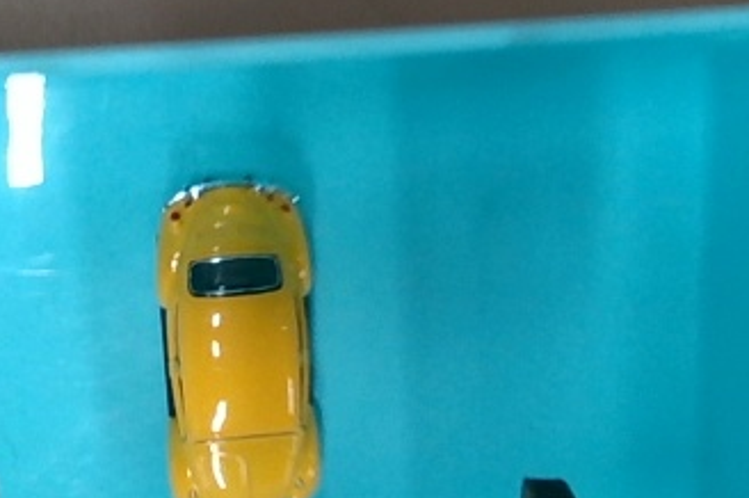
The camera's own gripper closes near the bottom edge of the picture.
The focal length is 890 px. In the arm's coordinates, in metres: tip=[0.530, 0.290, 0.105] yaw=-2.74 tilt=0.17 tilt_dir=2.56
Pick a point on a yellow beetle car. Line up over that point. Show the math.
Yellow beetle car: pixel (231, 241)
Where the gripper would land: (250, 323)
Offset right in the picture: about -0.005 m
Offset up in the picture: about 0.023 m
Picture right, in the arm's axes = (cos(yaw), sin(yaw)) = (cos(-2.74), sin(-2.74)) = (-0.920, -0.391)
Picture up, in the arm's axes = (-sin(yaw), cos(yaw)) = (0.391, -0.920)
Move = offset right * picture right + offset up * picture up = -0.005 * (-0.920, -0.391) + 0.023 * (0.391, -0.920) = (0.014, -0.019) m
Goal = tip + move = (0.530, 0.290) + (0.014, -0.019) = (0.544, 0.271) m
Length of the move = sqrt(0.014^2 + (-0.019)^2) = 0.024 m
Lined up to begin with (within 0.02 m)? 0.024 >= 0.02, so no
